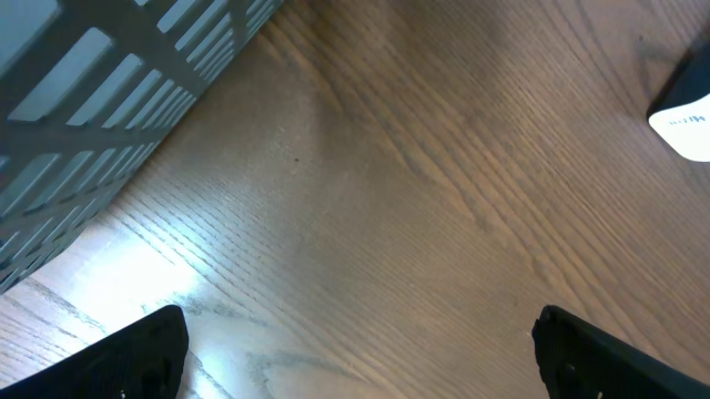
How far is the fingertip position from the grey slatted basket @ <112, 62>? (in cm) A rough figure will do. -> About 11cm.
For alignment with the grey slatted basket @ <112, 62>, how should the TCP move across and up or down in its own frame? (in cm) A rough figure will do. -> 8cm to the left, 6cm up.
